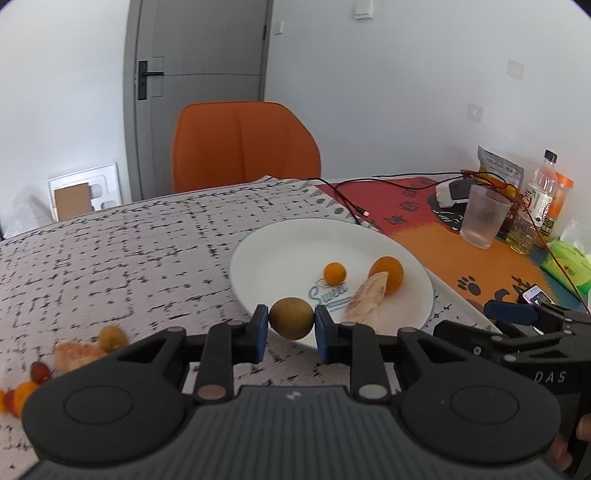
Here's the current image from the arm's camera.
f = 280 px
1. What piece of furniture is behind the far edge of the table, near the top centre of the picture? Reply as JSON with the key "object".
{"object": "chair"}
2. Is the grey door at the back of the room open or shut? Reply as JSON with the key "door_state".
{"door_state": "shut"}
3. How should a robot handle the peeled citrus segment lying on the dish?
Grip it gently around its middle with light pressure, because its soft flesh can easily tear or get crushed.
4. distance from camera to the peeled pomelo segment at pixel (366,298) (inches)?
9.4 in
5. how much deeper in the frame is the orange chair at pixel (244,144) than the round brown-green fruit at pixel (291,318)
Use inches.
25.2 in
